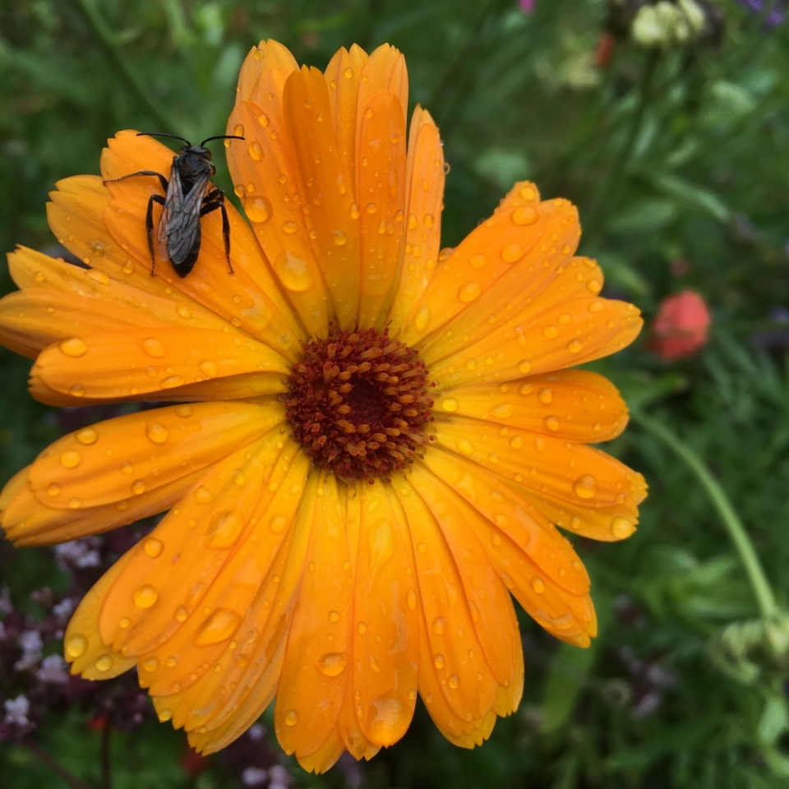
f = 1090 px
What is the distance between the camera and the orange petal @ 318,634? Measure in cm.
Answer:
It's roughly 10.4 cm from the lens.
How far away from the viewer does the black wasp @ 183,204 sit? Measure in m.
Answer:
The black wasp @ 183,204 sits about 0.099 m away.
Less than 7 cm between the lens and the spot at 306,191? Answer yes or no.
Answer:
No.
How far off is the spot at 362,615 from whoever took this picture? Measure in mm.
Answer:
Roughly 106 mm from the viewpoint.
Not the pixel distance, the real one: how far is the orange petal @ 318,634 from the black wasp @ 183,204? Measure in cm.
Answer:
Just about 4.2 cm.
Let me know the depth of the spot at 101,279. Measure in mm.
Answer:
About 96 mm.
